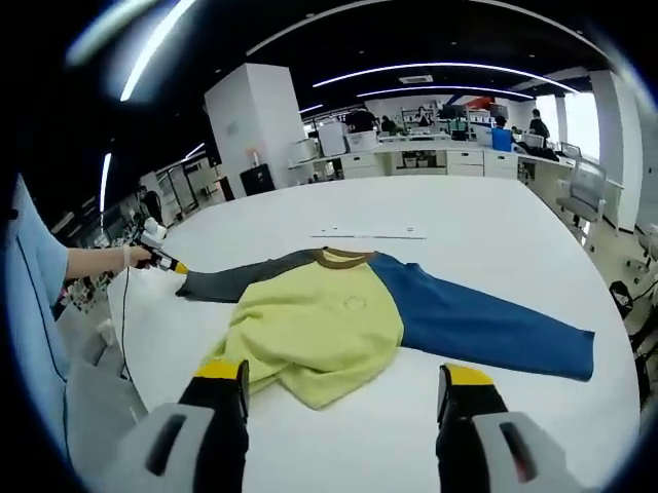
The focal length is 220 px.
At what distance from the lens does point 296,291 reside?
38.2 centimetres

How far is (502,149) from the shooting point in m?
1.580

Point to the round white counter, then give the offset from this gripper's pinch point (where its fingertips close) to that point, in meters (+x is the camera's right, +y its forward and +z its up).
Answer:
[494, 247], offset (0.311, 0.245, 0.090)

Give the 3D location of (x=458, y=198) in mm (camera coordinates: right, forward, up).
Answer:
(384, 611, 211)

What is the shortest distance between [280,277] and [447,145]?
8.092 feet

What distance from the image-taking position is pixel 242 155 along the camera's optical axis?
2597 millimetres

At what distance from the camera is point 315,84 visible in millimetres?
3668

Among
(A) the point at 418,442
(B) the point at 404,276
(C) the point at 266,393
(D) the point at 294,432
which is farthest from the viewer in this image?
(B) the point at 404,276

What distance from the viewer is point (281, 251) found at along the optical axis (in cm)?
54.6

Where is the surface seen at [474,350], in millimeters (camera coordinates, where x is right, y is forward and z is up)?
(167, 216, -109)

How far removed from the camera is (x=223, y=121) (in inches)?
93.20

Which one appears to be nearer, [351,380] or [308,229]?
[351,380]

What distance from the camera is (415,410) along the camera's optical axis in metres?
0.182

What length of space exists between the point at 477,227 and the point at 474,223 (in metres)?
0.023

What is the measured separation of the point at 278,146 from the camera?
2.574 meters

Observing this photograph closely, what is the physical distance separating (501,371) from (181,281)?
30.86 inches

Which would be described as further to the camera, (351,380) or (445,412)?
(351,380)

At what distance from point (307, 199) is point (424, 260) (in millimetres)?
646
